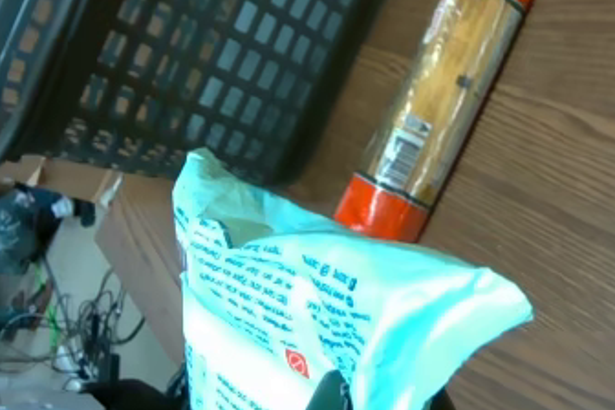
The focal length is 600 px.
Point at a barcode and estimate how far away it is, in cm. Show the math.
Location: (399, 156)
Endpoints: (389, 185), (410, 132)
Size in the image = √((410 − 389)² + (185 − 132)²) = 57 px
Actual size ≈ 4.5 cm
Distance from the camera = focal length × actual size ÷ size in the image = 600 × 4.5 ÷ 57 = 47.4 cm
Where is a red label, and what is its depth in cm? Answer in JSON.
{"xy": [295, 357], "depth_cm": 10.8}
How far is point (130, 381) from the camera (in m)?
0.474
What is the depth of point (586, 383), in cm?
37.9
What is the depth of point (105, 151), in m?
0.473
